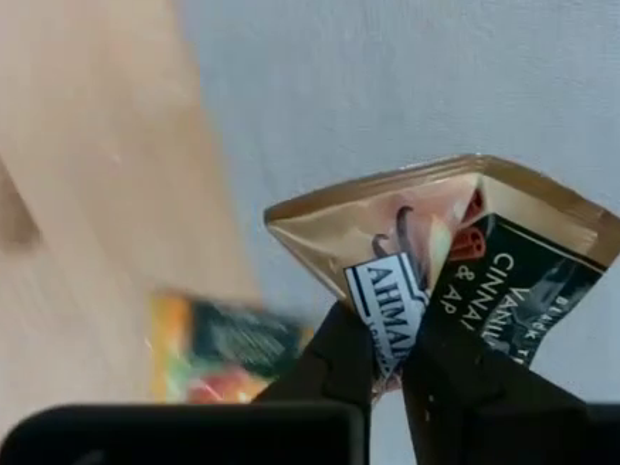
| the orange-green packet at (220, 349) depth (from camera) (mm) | 178 |
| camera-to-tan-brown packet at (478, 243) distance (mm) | 98 |
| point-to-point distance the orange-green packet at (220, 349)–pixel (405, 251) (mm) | 112 |
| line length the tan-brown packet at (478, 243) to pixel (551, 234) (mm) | 16 |
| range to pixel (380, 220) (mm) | 89 |
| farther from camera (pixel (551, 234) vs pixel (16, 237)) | pixel (16, 237) |
